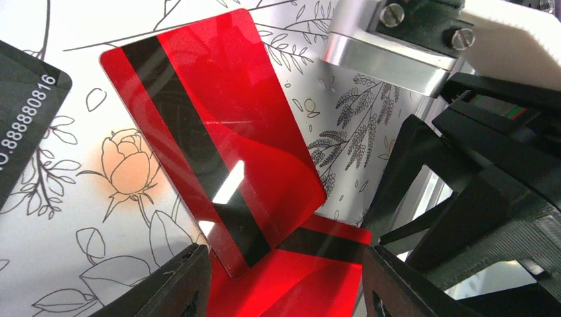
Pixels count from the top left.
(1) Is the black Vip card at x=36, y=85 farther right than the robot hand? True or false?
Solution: false
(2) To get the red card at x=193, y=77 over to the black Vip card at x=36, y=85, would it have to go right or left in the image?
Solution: left
